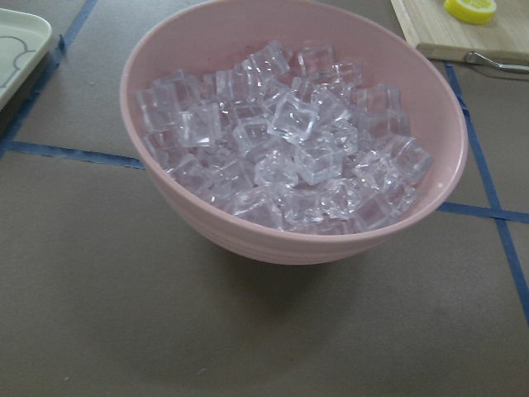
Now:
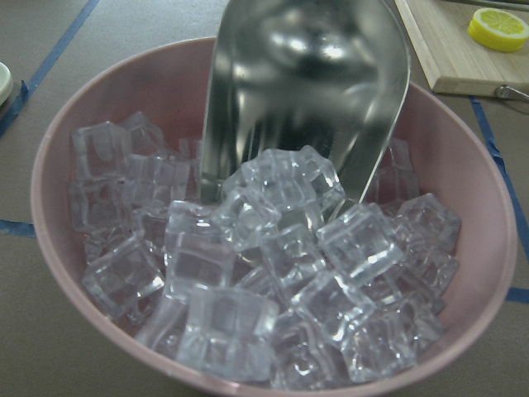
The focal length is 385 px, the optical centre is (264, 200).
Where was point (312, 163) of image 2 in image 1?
moved
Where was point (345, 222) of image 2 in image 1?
moved
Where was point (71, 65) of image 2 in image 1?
[99, 23]
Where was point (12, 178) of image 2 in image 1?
[63, 115]
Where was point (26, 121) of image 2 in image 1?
[67, 70]
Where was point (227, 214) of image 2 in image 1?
moved
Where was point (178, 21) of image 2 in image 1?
out of view
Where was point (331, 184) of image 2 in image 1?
moved
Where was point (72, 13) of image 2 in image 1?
out of view
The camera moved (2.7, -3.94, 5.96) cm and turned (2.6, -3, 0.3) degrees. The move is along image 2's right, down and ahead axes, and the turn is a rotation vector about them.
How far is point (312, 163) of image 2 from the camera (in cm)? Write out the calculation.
In image 1: it moved, so can't triangulate
Estimated depth ≈ 19.4 cm
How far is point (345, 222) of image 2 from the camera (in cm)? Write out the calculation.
In image 1: it moved, so can't triangulate
Estimated depth ≈ 18.2 cm
